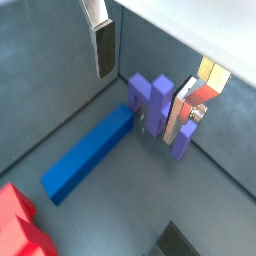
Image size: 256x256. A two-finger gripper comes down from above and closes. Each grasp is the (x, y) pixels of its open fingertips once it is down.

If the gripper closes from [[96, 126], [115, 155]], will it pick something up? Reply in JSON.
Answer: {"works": true}

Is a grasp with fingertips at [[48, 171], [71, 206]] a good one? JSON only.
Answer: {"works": false, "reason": "off_balance"}

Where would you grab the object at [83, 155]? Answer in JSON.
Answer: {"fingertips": [[68, 149], [97, 179]]}

